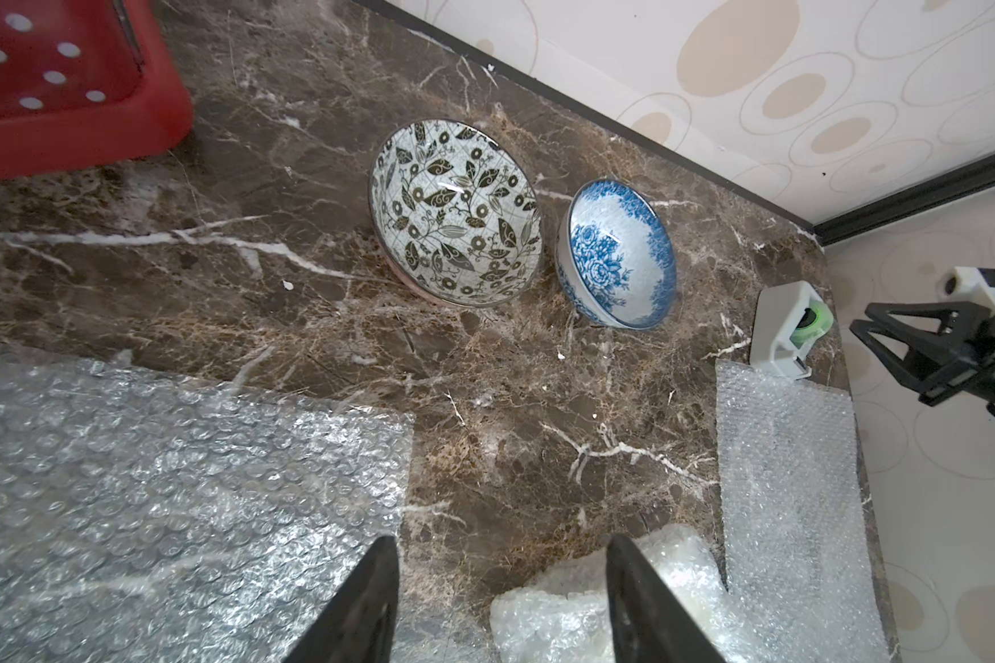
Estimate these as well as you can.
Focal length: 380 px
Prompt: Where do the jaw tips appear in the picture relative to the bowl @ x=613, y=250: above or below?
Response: The jaw tips appear below the bowl @ x=613, y=250 in the picture.

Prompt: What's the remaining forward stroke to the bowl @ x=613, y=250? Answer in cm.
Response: 28.8 centimetres along the approach axis.

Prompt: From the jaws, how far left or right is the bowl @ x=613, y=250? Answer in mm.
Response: 105 millimetres right, more or less.

